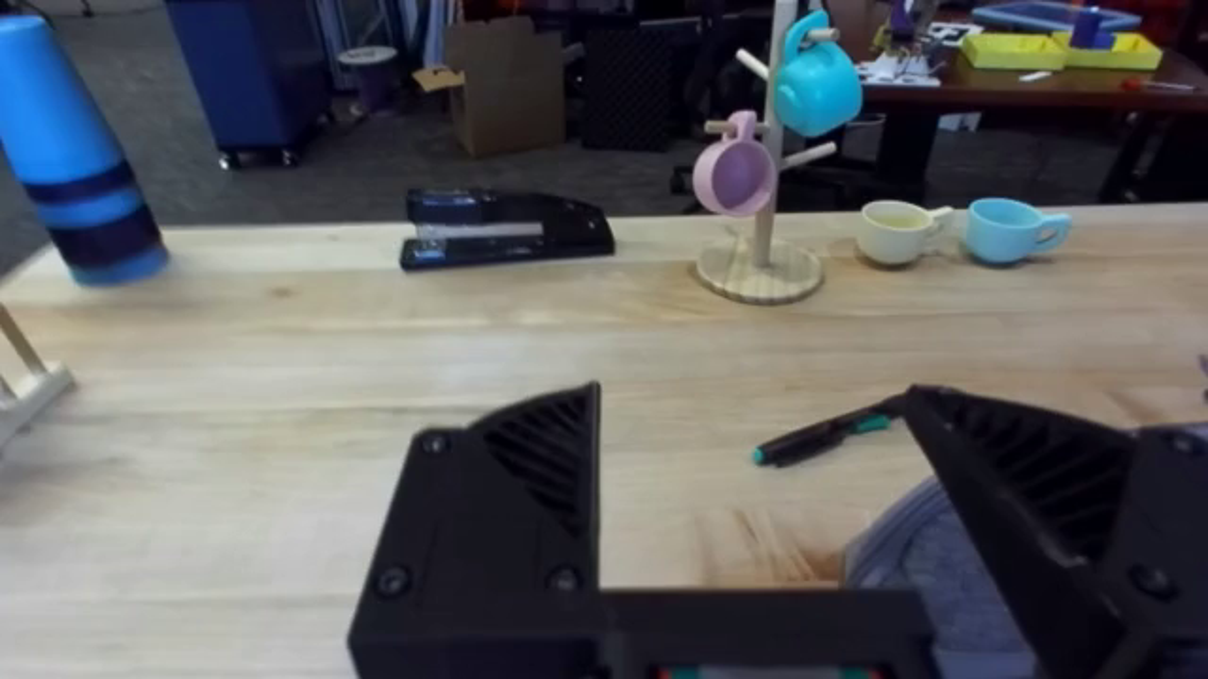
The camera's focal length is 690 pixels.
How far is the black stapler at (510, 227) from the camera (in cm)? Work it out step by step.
Real size ~ 16.3 cm
Edges: (418, 230), (609, 225)
Size in the image = sqrt((609 - 418)**2 + (230 - 225)**2) = 191 px
Depth = focal length * real size / size in the image = 690 * 16.3 / 191 = 58.9 cm
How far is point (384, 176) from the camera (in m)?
3.014
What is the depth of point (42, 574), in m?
0.347
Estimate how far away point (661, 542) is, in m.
0.356
